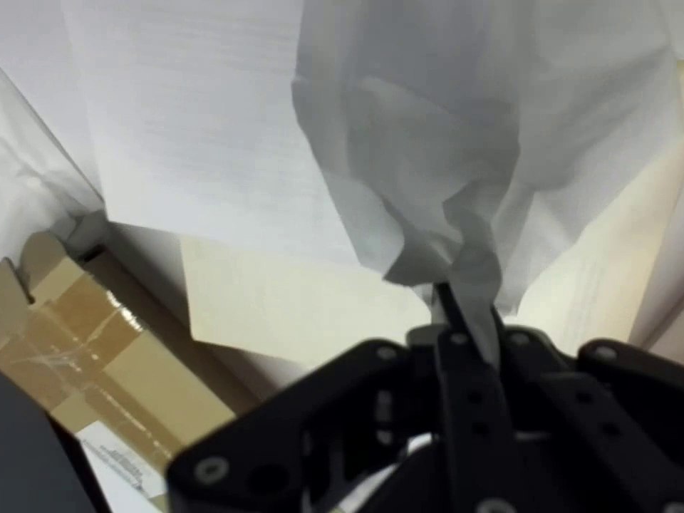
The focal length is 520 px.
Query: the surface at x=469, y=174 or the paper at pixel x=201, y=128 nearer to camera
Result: The surface at x=469, y=174
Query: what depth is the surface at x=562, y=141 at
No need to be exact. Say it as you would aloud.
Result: Fourteen centimetres
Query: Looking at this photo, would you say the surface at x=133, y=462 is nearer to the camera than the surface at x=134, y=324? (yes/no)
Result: No
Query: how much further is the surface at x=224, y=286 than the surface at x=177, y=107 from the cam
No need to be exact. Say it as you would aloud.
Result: Four centimetres
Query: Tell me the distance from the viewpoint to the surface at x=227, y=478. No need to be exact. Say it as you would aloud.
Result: Eight centimetres
